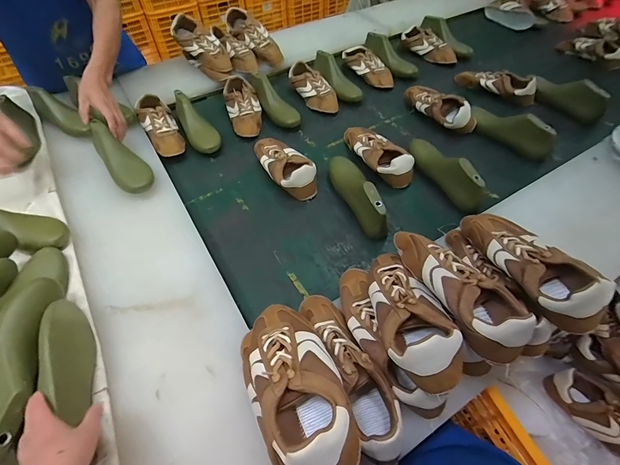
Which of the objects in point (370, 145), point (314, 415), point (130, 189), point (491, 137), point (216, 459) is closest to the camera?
point (314, 415)

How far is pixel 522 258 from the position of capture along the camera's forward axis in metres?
0.518

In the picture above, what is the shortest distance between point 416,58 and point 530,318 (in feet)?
3.870

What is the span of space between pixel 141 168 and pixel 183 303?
0.385 meters

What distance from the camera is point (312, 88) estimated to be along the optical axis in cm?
103.1

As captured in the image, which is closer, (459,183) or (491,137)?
(459,183)

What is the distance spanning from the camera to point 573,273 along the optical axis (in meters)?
0.500

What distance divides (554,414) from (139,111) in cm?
134.3

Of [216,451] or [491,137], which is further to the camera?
[491,137]

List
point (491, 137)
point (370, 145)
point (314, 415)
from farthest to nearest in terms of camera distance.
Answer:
point (491, 137) → point (370, 145) → point (314, 415)

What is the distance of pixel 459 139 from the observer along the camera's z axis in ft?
3.206

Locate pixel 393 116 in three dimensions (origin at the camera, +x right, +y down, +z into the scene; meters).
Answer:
(0.263, -0.365, 1.015)

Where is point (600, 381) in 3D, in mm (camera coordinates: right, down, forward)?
(699, 360, 778)

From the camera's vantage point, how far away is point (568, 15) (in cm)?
167.5

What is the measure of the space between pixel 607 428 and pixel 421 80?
1.195m

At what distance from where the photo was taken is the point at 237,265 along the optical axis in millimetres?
685

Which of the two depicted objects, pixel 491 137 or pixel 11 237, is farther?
pixel 491 137

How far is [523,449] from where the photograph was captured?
55.7cm

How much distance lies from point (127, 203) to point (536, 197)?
1102mm

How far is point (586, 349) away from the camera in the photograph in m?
0.823

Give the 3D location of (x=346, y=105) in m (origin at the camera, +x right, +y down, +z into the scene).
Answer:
(0.120, -0.422, 1.072)

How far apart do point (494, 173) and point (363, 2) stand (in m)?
1.634

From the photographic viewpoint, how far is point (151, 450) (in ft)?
1.480
